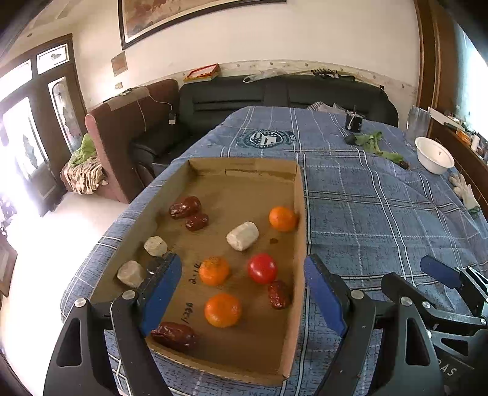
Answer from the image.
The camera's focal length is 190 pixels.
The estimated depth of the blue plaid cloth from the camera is 242 millimetres.
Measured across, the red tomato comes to 29 millimetres.
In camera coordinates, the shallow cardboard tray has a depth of 300 millimetres.
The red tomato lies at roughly 173 millimetres from the camera.
